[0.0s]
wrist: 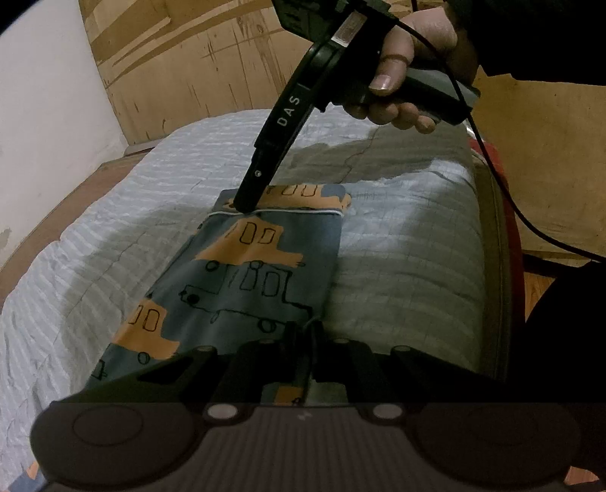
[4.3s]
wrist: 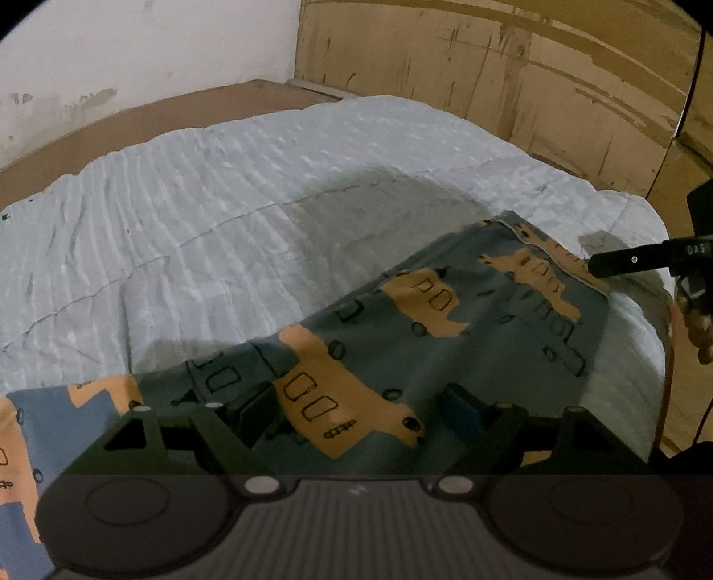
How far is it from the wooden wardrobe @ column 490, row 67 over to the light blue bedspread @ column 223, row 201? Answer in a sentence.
Between the wooden wardrobe @ column 490, row 67 and the light blue bedspread @ column 223, row 201, the distance is 71.9 cm.
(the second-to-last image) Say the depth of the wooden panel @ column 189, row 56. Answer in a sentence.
The wooden panel @ column 189, row 56 appears at a camera distance of 65.5 cm.
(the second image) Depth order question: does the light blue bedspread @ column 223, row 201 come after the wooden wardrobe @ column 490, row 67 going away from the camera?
no
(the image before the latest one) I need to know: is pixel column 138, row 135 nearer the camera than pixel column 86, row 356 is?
no
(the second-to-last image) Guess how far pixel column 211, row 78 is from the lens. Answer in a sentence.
The range from the camera to pixel column 211, row 78 is 69.5 cm.
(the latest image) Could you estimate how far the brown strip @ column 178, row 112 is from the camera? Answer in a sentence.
Along the camera's viewing axis, the brown strip @ column 178, row 112 is 69.7 cm out.
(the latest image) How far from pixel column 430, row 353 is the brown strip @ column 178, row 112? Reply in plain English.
Straight-line distance, the brown strip @ column 178, row 112 to pixel column 430, row 353: 94.4 cm.
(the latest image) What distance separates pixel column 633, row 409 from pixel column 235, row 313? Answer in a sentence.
Taking depth into account, pixel column 633, row 409 and pixel column 235, row 313 are 27.6 cm apart.
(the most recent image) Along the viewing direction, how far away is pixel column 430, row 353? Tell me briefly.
The depth of pixel column 430, row 353 is 16.8 cm.
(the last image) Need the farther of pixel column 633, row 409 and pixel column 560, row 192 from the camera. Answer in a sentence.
Out of pixel column 633, row 409 and pixel column 560, row 192, the one further from the camera is pixel column 560, row 192.
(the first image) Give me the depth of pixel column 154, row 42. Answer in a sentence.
Along the camera's viewing axis, pixel column 154, row 42 is 63.5 cm out.
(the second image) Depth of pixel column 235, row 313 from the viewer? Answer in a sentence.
Seen from the camera, pixel column 235, row 313 lies at a depth of 18.3 cm.
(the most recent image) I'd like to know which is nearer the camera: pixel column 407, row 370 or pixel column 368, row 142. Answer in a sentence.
Pixel column 407, row 370 and pixel column 368, row 142 differ in depth, and the closer of them is pixel column 407, row 370.
